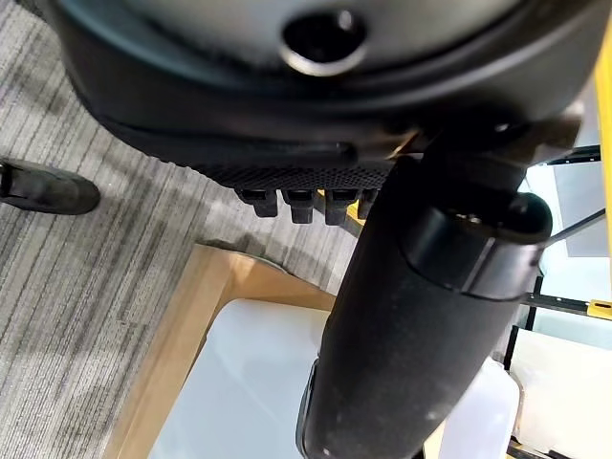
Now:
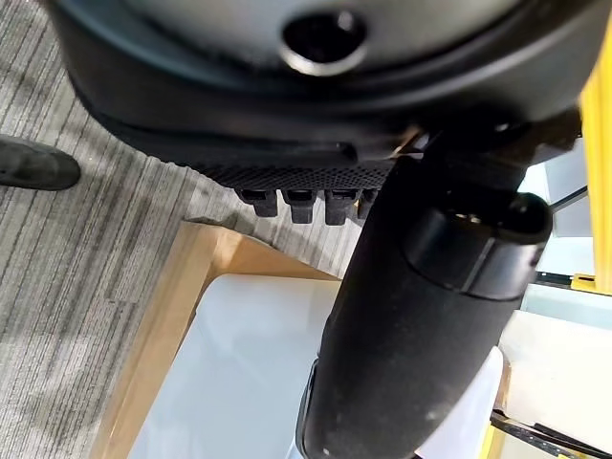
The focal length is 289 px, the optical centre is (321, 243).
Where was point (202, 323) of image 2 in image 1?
[212, 347]
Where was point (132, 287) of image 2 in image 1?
[144, 309]
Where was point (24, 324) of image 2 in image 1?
[36, 346]
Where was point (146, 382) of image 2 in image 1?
[154, 407]
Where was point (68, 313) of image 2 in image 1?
[80, 334]
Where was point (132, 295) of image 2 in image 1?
[143, 316]
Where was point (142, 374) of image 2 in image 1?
[150, 398]
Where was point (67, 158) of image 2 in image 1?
[88, 184]
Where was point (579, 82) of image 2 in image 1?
on the gripper
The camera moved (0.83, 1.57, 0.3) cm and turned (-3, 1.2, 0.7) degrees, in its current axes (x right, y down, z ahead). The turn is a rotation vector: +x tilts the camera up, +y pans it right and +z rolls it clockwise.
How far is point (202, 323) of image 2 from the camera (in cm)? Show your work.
Match in image 1: (212, 347)
Lens distortion: small
With the camera's turn undone = (212, 347) rotated by (3, -1.2, -0.7) degrees = (208, 332)
Shift in y = 332 - 323 = 9 px, too small to triangulate
Estimated depth: about 41.0 cm
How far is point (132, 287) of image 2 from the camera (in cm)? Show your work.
Match in image 1: (144, 309)
Lens distortion: small
With the camera's turn undone = (144, 309) rotated by (3, -1.2, -0.7) degrees = (138, 296)
Shift in y = 296 - 287 = 9 px, too small to triangulate
Estimated depth: about 49.2 cm
